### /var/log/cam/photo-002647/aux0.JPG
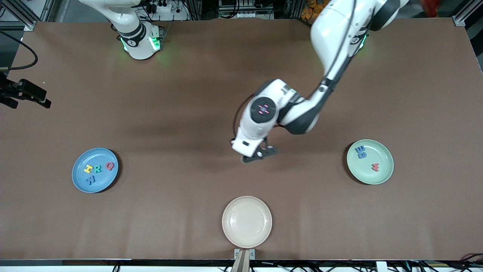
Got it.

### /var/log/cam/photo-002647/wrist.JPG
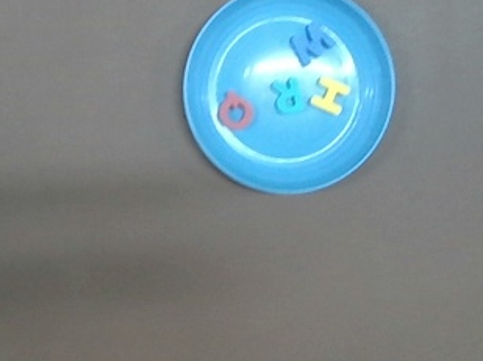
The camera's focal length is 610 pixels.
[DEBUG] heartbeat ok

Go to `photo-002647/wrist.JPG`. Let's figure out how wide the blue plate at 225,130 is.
~20.0 cm.
